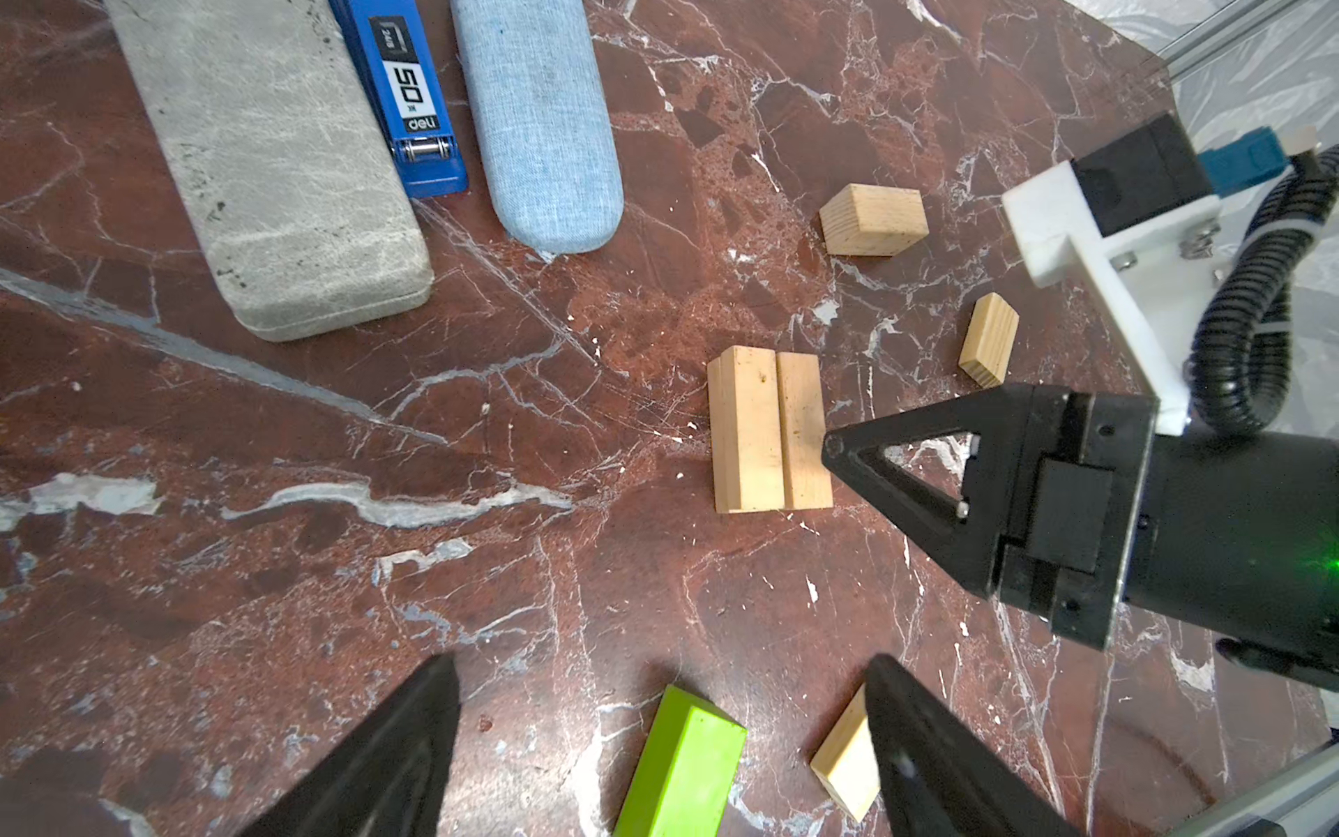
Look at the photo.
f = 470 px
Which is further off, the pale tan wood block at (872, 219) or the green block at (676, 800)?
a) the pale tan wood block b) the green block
a
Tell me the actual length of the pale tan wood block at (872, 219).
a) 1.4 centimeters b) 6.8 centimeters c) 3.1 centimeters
b
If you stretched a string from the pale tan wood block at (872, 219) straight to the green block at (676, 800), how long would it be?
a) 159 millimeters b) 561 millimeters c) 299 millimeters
c
